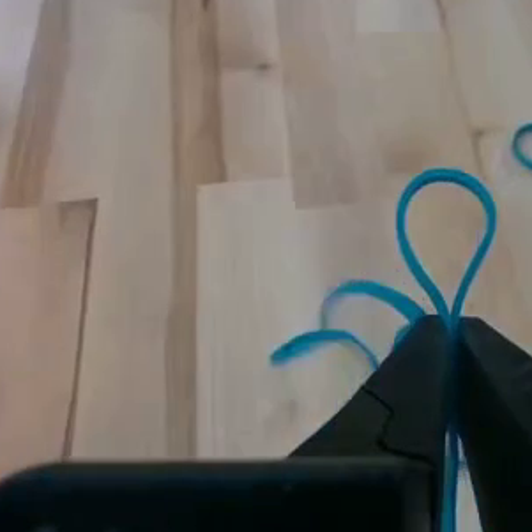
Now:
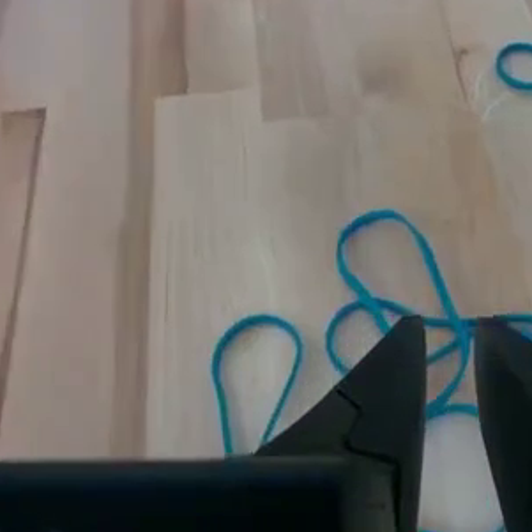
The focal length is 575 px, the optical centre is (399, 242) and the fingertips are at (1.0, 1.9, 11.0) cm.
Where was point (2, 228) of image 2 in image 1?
[62, 316]
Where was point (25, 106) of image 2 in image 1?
[79, 197]
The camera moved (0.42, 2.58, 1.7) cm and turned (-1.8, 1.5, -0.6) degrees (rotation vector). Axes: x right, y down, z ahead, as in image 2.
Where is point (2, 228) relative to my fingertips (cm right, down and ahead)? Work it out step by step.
In image 1: (62, 316)
Lens distortion: small
Corrected for the turn = (62, 316) rotated by (1.8, -1.5, 0.6) degrees = (42, 295)
Parallax in y = 295 - 228 = 67 px
Pixels from centre = 295 - 242 = 53 px
Depth = (focal length · move down - pixels from centre · move ahead) / parallax = (575 · 2.58 - 53 · 1.7) / 67 = (1483.5 - 90.1) / 67 = 1393.4 / 67 = 20.8 cm
Right of the camera ≈ -14.6 cm
Down from the camera ≈ -0.5 cm
From the fingertips = (right, down, depth) - fingertips = (-14.6, -0.5, 20.8) - (1.0, 1.9, 11.0) = (-15.6, -2.4, 9.8) cm
Is that point where the fingertips would close? no
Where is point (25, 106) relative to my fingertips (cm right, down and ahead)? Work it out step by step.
In image 1: (79, 197)
Lens distortion: small
Corrected for the turn = (79, 197) rotated by (1.8, -1.5, 0.6) degrees = (59, 174)
Parallax in y = 174 - 106 = 68 px
Pixels from centre = 174 - 242 = -68 px
Depth = (focal length · move down - pixels from centre · move ahead) / parallax = (575 · 2.58 - (-68) · 1.7) / 68 = (1483.5 - (-115.6)) / 68 = 1599.1 / 68 = 23.5 cm
Right of the camera ≈ -15.5 cm
Down from the camera ≈ -5.6 cm
From the fingertips = (right, down, depth) - fingertips = (-15.5, -5.6, 23.5) - (1.0, 1.9, 11.0) = (-16.5, -7.5, 12.5) cm
Is that point where the fingertips would close? no
